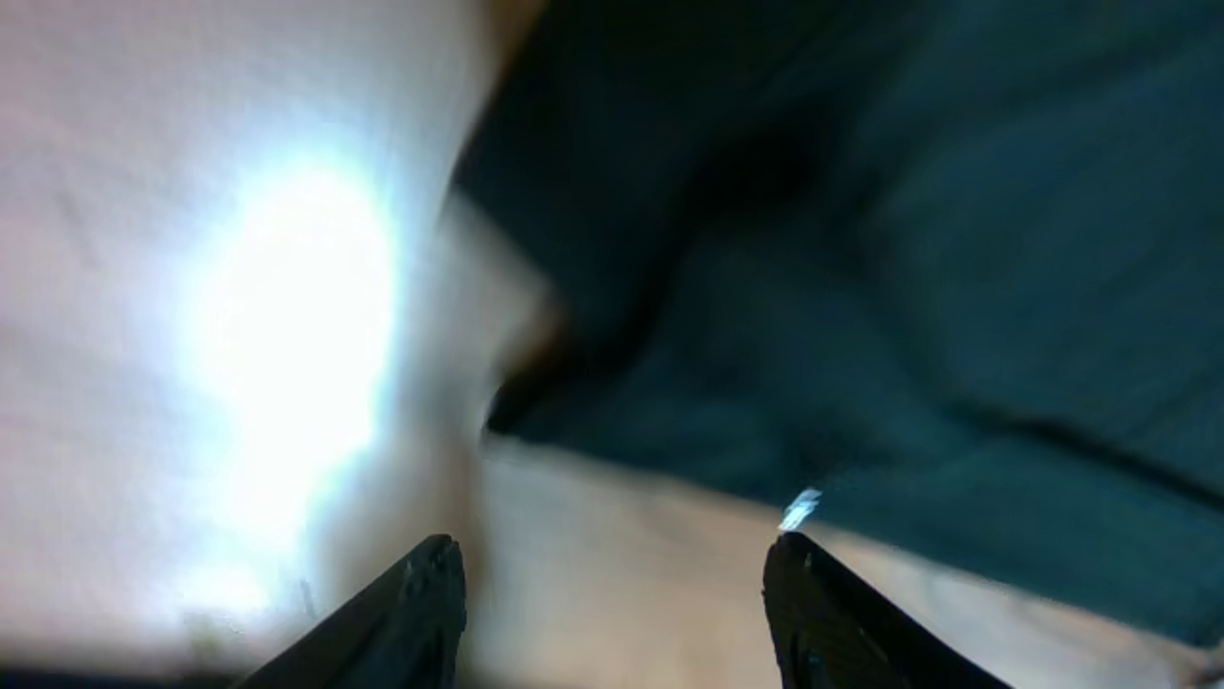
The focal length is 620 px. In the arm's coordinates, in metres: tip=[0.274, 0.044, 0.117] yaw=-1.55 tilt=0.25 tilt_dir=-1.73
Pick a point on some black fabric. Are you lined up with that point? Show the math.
Black fabric: pixel (861, 207)
Spot straight below the gripper: (517, 260)
Gap right in the image: about 0.126 m
Gap up in the image: about 0.011 m
Image right, in the arm's axes = (cos(yaw), sin(yaw)) = (cos(-1.55), sin(-1.55)) = (0.021, -1.000)
Image up, in the arm's axes = (-sin(yaw), cos(yaw)) = (1.000, 0.021)
Move = gap right * image right + gap up * image up = 0.126 * (0.021, -1.000) + 0.011 * (1.000, 0.021) = (0.014, -0.126) m
Target = tip + move = (0.274, 0.044) + (0.014, -0.126) = (0.288, -0.082) m
Length of the move = sqrt(0.014^2 + (-0.126)^2) = 0.127 m
Lined up (within 0.02 m)? 0.127 >= 0.02, so no
